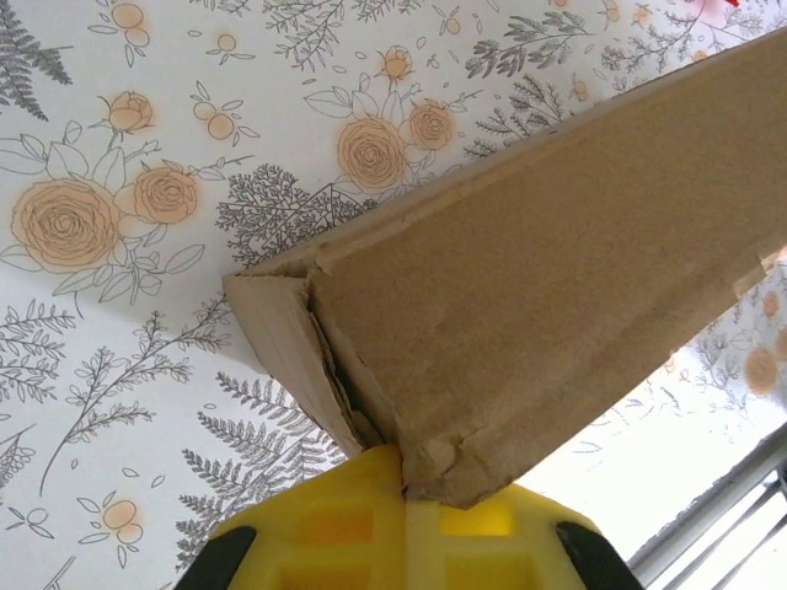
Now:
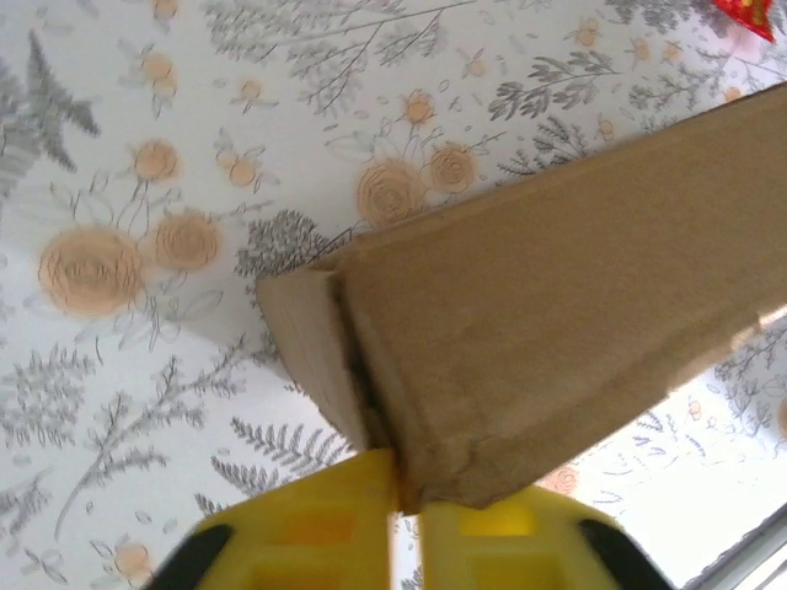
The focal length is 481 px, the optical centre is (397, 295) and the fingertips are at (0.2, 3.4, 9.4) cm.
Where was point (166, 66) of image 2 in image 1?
[138, 15]
